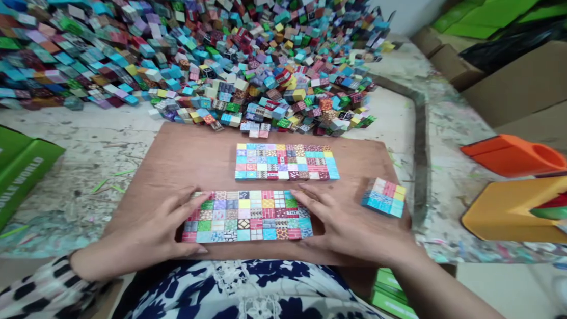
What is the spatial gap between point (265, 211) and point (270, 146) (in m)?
0.168

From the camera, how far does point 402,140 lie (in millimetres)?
479

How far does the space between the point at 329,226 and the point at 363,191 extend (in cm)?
15.9

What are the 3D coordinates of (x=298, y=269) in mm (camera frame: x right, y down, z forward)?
(19, 199, 218)

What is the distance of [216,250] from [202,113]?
0.327 meters

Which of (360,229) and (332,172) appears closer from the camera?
(360,229)

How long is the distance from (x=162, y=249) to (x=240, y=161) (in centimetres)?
20.5

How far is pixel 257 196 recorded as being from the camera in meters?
0.276

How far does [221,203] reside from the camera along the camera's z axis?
0.254 meters

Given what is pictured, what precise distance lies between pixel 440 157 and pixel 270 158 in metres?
0.441

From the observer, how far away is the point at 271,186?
31.5 cm

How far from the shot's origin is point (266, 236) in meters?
0.246

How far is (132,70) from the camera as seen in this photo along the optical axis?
0.310 meters

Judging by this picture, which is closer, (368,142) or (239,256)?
(239,256)

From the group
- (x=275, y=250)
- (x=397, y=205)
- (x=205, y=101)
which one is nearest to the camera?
(x=275, y=250)

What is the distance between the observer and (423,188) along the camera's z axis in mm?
370

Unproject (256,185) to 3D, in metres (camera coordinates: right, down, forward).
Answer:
(-0.055, 0.065, 0.307)

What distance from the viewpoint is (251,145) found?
33.3cm

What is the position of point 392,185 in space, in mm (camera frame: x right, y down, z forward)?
(208, 69, 354)

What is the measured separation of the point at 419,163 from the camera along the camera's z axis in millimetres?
424

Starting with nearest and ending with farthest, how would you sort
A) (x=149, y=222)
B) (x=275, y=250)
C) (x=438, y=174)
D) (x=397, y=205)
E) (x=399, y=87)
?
(x=149, y=222) < (x=275, y=250) < (x=397, y=205) < (x=438, y=174) < (x=399, y=87)

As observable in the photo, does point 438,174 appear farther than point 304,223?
Yes

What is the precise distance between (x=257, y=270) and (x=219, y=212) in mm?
114
